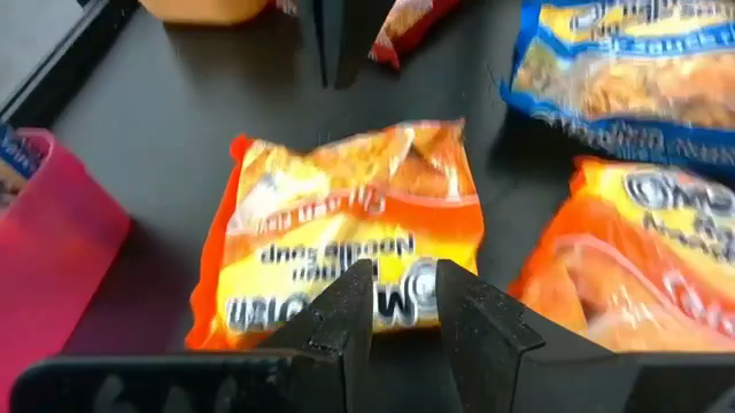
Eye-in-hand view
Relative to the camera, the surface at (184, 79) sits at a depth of 29.5 cm.
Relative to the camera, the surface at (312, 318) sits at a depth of 6.9 cm.
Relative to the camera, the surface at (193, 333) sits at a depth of 16.4 cm.
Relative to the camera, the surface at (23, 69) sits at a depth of 31.4 cm.
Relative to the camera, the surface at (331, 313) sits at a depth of 7.1 cm.
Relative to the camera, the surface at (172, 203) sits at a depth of 23.2 cm.
